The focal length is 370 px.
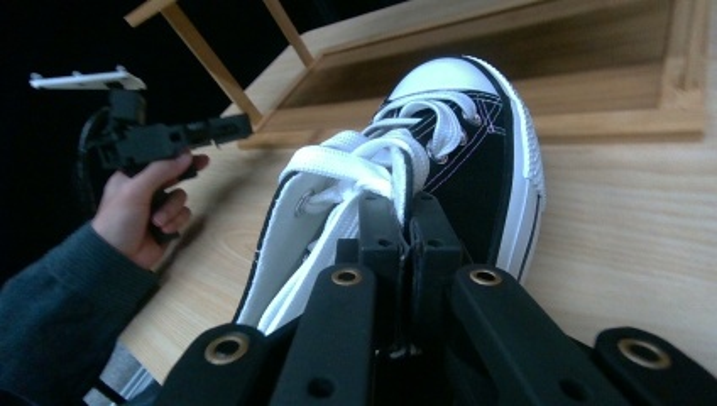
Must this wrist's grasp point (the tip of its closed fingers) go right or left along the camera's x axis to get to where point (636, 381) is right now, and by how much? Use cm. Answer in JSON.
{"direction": "right", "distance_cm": 3.0}

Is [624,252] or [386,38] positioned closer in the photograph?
[624,252]

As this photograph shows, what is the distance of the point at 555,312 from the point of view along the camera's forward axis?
18.0 cm

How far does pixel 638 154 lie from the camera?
0.703 ft

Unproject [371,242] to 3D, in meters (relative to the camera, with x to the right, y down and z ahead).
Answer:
(0.003, 0.009, 0.082)

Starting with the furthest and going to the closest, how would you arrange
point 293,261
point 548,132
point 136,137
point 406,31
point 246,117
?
1. point 406,31
2. point 246,117
3. point 136,137
4. point 548,132
5. point 293,261

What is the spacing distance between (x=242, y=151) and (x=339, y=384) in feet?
1.54

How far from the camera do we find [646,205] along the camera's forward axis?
0.19m

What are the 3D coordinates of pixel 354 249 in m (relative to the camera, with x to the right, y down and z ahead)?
(-0.001, 0.011, 0.091)

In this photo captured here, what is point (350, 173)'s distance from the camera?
12.4cm

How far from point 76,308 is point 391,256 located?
34.1 cm

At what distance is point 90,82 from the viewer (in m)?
0.34

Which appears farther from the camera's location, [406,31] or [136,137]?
[406,31]

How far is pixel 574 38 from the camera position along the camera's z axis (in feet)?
1.01

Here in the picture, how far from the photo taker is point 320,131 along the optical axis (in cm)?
40.3

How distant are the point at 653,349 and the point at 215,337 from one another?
0.07 m

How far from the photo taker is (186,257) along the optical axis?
1.234 ft

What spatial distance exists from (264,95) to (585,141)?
18.94 inches

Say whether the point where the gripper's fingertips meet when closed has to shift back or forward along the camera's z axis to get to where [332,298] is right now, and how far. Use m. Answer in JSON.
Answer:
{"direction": "back", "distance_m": 0.045}

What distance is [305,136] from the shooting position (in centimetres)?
41.2

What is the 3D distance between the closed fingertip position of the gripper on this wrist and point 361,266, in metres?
0.04

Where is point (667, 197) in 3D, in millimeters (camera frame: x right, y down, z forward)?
(163, -4, 191)

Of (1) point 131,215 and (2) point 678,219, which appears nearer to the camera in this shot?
(2) point 678,219

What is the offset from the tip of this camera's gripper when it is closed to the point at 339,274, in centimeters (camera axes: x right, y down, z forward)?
(-1.3, 0.6, -3.7)

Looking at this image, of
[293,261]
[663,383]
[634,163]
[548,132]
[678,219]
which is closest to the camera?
[663,383]

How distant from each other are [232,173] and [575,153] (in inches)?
14.49

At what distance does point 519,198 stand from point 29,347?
14.78 inches
